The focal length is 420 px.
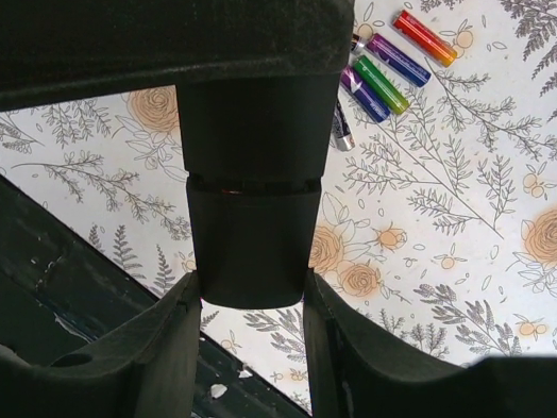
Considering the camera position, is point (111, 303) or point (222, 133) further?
point (111, 303)

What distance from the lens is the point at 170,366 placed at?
0.083 m

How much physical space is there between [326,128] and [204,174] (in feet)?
0.113

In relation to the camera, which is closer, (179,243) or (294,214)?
(294,214)

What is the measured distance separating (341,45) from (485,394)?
0.067 meters

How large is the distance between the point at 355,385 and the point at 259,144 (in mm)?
60

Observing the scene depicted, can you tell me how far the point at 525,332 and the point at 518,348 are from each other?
15 millimetres

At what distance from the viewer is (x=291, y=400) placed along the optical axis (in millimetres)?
344

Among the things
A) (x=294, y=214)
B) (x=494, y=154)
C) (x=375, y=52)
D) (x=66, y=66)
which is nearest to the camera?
(x=66, y=66)

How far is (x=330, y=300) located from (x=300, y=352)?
0.760 feet

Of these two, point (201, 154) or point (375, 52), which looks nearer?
point (201, 154)

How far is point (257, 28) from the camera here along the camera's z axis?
0.078 m

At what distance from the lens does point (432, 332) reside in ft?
1.066

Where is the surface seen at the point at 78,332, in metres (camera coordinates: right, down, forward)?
(-0.159, 0.098, 0.318)

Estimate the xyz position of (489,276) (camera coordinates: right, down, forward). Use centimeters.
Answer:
(15.5, 5.0, 31.2)

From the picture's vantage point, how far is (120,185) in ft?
0.933

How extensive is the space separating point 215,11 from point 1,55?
40 mm

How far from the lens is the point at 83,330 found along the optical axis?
1.044 feet

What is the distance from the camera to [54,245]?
0.976 ft

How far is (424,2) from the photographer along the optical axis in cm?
25.6

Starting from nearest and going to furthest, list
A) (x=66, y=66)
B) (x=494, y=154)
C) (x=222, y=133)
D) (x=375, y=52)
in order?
(x=66, y=66)
(x=222, y=133)
(x=375, y=52)
(x=494, y=154)

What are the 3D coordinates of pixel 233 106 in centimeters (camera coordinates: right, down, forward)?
(-1.0, -2.3, 9.7)

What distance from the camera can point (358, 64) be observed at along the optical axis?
25.7 centimetres
